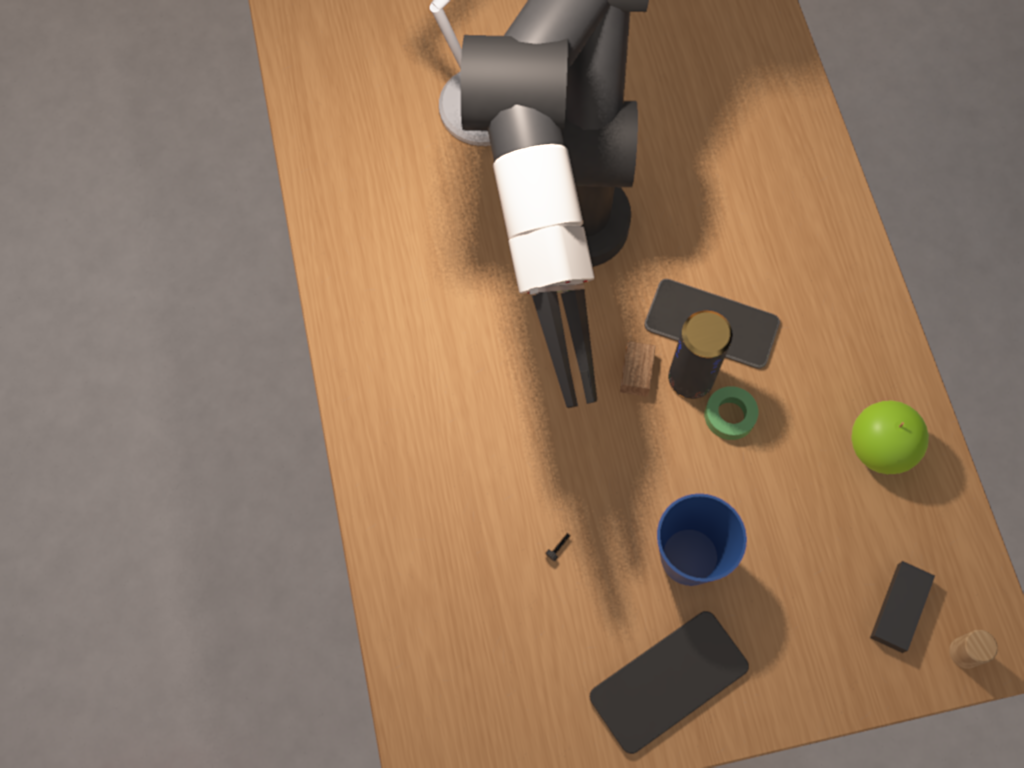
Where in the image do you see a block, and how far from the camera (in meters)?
(902,607), 1.228 meters

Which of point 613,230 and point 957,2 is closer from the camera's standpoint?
point 613,230

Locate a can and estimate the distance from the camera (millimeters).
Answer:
(699,354), 1212 millimeters

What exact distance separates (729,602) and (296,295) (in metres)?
1.425

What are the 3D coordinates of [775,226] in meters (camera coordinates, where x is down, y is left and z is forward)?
(-0.190, -0.318, 1.412)

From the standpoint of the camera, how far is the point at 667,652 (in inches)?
48.19

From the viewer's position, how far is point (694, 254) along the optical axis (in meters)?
1.399

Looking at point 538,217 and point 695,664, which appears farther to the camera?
point 695,664

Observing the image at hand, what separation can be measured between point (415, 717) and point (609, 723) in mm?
200

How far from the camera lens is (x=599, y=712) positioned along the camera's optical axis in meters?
1.204

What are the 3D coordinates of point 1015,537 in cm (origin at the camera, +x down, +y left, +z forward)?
(29.3, -96.3, 223.6)

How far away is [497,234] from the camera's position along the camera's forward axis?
1411 mm

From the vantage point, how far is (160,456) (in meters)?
2.308

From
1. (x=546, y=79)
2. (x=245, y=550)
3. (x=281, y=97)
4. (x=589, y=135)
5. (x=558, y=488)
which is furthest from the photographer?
(x=245, y=550)

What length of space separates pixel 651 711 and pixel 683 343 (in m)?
0.381

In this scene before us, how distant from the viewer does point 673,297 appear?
137.0 cm

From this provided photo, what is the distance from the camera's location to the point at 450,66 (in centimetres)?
149.8

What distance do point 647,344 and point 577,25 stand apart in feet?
1.247

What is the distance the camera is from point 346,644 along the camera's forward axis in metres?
2.174
